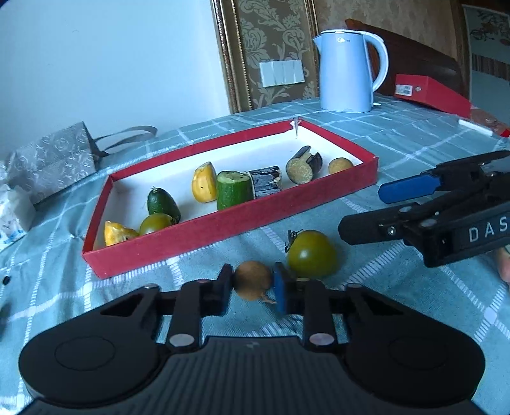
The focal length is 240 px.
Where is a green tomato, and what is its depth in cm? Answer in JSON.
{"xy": [312, 253], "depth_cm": 15.0}
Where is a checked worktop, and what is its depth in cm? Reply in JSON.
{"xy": [398, 150], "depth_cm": 33.0}
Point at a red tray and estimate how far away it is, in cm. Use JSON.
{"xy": [223, 230], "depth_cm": 20.2}
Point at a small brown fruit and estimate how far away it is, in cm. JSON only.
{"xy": [251, 279], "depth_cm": 13.5}
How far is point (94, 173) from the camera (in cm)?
41.7
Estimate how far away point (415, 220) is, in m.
0.098
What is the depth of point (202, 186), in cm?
24.2
